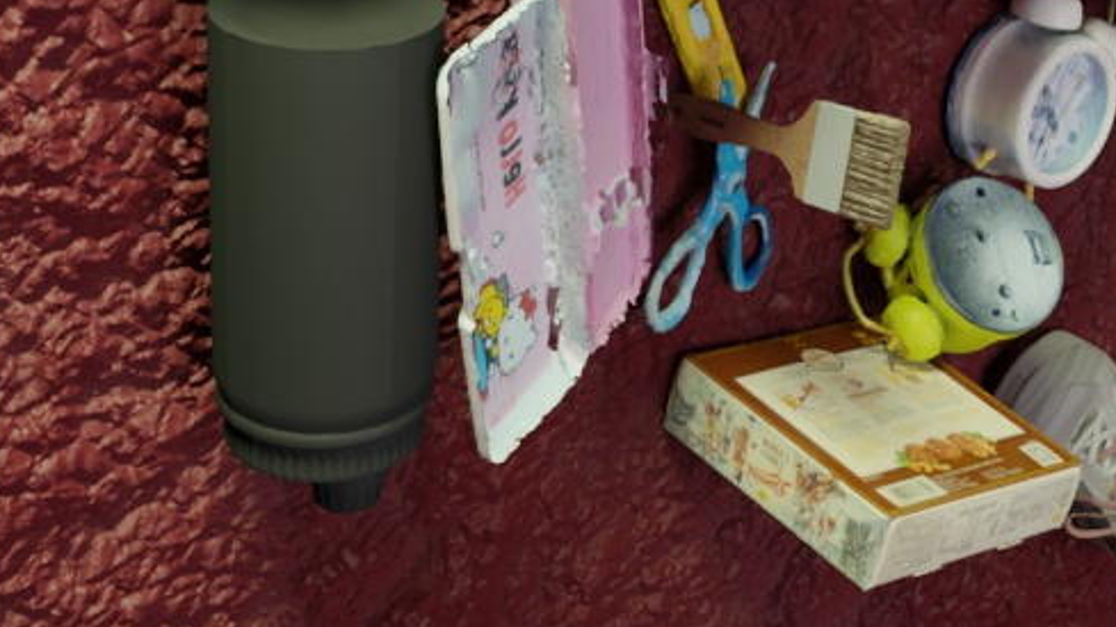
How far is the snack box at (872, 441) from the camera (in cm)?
100.7
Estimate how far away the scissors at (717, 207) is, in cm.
97.8
